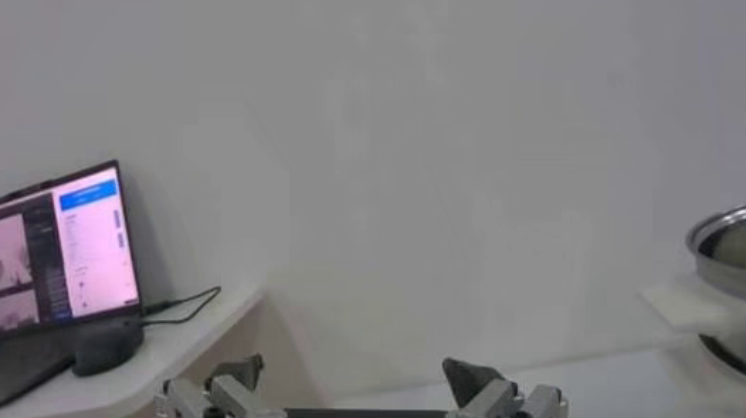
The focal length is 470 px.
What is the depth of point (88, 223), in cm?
73.8
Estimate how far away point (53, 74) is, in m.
0.74
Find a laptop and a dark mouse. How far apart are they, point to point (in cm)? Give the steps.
Laptop: pixel (43, 238), depth: about 76.7 cm
Dark mouse: pixel (105, 347), depth: about 50.7 cm
Gap in the image plane: about 26.5 cm
Depth gap = 76.7 - 50.7 = 26.0 cm
Distance = sqrt(gap in the image plane^2 + depth gap^2) = sqrt(26.5^2 + 26.0^2) = 37.1 cm
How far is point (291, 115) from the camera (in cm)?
66.5
